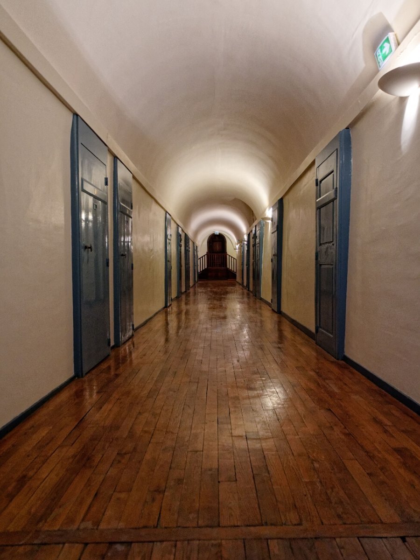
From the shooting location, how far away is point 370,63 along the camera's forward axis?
11.0ft

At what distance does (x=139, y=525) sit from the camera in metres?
1.58

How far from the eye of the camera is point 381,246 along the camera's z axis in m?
3.39

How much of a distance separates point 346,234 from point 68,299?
3.20 m

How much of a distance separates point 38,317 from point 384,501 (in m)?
2.67

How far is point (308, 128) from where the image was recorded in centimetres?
531

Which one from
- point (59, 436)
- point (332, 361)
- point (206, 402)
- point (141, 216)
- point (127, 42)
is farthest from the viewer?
point (141, 216)

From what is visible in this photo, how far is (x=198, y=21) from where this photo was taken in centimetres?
372

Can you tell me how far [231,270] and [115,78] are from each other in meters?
26.3

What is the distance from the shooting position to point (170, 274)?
35.0ft

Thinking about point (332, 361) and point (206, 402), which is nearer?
point (206, 402)

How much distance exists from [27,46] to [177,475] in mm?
3131

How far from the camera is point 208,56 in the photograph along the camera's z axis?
4.40 metres

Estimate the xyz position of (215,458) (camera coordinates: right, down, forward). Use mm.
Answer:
(35, 1085, 2143)

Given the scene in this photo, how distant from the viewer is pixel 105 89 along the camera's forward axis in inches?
160

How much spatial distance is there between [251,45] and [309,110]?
1.25 meters

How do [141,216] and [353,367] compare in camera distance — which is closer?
[353,367]

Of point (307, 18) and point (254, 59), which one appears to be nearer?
point (307, 18)

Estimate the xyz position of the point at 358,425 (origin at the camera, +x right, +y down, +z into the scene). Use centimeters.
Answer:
(108, 106, 258)

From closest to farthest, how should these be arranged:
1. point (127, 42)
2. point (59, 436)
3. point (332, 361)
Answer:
point (59, 436) < point (127, 42) < point (332, 361)

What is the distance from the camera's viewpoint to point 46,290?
3.06 metres

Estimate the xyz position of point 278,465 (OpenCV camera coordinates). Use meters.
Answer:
(0.40, 1.08, 2.07)

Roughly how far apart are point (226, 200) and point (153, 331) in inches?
405
